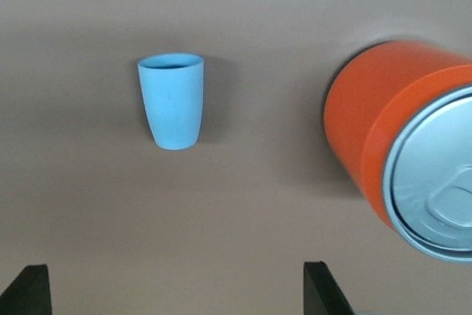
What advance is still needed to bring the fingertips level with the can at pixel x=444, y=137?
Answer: 19.0cm along the approach axis.
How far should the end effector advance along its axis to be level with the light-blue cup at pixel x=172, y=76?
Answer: I'd say 33.8cm.
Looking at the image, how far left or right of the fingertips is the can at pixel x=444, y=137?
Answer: 20.9cm right or so.
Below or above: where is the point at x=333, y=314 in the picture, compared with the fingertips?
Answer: In the picture, the point at x=333, y=314 is below the fingertips.
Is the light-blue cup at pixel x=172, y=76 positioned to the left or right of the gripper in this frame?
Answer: For the light-blue cup at pixel x=172, y=76, it's left.
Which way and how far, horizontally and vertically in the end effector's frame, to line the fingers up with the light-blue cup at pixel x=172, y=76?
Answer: It's 2.4cm left and 6.2cm up in the gripper's frame.
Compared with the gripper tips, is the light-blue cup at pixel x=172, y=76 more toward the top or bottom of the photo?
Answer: The light-blue cup at pixel x=172, y=76 is closer to the top edge than the gripper tips.
